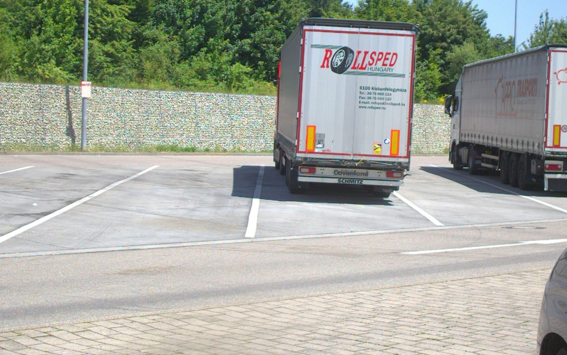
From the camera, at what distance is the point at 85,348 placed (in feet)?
26.0

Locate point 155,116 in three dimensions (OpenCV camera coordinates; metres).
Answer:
(-5.38, -2.54, 51.01)

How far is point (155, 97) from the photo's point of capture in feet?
168

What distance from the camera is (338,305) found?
10.1 metres

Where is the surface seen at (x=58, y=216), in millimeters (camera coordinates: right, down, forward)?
(-3894, 660, 21032)

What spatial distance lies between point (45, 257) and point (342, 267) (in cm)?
389

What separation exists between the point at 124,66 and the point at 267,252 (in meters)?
37.0

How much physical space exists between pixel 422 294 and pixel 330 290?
1.36 metres

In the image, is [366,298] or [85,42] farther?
[85,42]

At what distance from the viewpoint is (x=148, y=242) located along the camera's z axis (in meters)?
17.9

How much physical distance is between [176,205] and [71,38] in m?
28.1

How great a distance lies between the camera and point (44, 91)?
47338mm

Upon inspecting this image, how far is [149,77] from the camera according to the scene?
5354cm

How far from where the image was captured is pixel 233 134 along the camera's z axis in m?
54.1

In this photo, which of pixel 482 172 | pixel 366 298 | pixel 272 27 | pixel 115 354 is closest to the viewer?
pixel 115 354

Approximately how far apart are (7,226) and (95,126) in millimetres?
29058

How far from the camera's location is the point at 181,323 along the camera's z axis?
8952 mm

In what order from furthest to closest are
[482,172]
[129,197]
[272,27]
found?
[272,27], [482,172], [129,197]

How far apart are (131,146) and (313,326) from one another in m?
41.1

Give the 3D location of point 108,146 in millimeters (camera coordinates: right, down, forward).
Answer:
(-7066, -1244, 48954)

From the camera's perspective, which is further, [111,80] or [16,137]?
[111,80]

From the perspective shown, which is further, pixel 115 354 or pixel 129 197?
pixel 129 197

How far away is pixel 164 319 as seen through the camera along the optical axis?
909 cm
